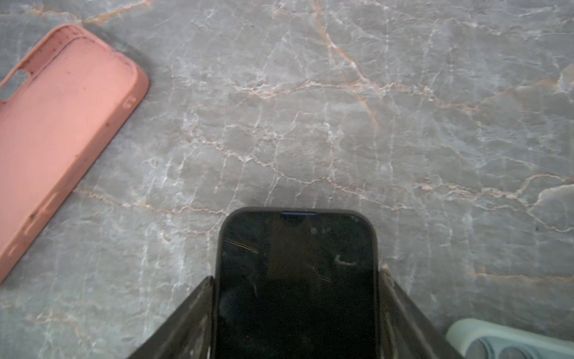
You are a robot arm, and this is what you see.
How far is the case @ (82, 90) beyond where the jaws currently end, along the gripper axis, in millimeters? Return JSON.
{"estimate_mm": 76}
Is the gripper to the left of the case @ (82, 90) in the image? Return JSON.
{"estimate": false}
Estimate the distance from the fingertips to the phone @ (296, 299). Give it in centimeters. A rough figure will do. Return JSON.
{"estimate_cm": 1}
